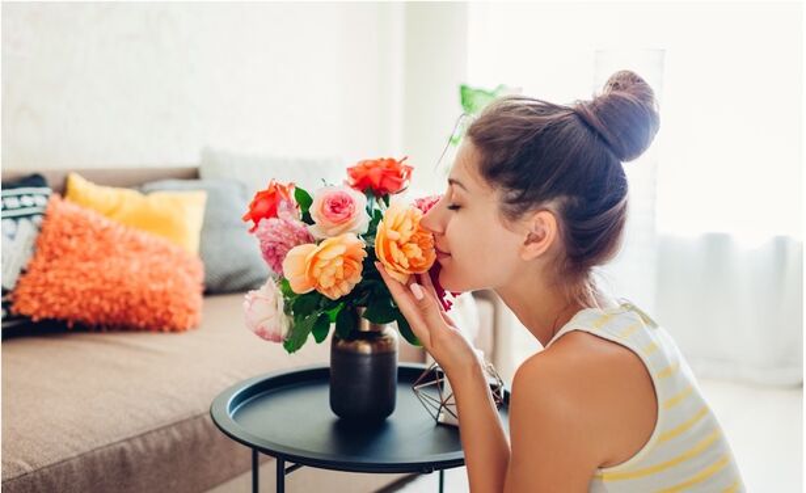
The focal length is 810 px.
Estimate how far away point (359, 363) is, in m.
1.408
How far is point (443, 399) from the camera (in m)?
1.516
